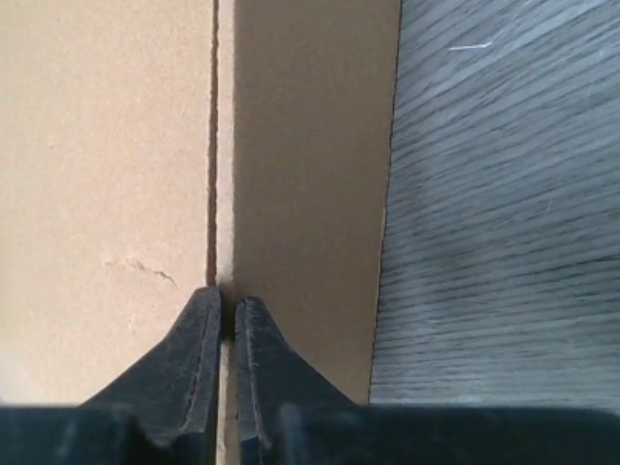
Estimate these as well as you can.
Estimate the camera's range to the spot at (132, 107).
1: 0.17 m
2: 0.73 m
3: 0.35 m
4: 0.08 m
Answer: 1
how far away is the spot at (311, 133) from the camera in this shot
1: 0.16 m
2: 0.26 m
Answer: 1
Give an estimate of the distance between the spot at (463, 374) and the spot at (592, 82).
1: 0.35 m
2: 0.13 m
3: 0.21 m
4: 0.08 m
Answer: 4
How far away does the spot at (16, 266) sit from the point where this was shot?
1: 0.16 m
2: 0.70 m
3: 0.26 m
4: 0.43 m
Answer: 3
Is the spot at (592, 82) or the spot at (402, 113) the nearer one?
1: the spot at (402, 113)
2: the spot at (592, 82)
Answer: 2
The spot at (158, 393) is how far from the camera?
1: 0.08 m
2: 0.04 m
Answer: 1
